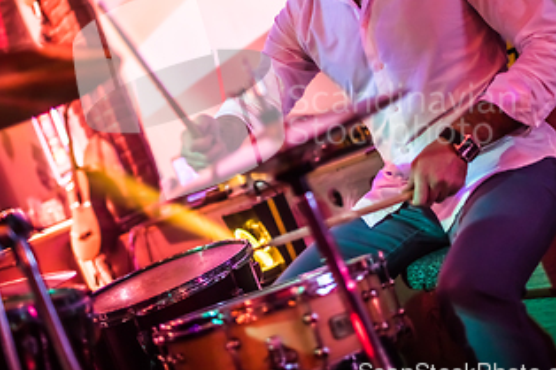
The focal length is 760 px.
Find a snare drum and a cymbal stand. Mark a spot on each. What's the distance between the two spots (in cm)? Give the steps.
Snare drum: at (278, 331), depth ≈ 114.1 cm
Cymbal stand: at (337, 268), depth ≈ 103.8 cm
Gap across the image ≈ 14.5 cm
Depth gap = 114.1 − 103.8 = 10.3 cm
Total distance = √(gap across the image² + depth gap²) = √(14.5² + 10.3²) = 17.8 cm
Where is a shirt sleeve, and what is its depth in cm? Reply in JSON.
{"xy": [517, 25], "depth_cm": 128.3}
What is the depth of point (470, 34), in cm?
139.4
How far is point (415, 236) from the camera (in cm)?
138.7
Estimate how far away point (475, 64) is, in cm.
138.6
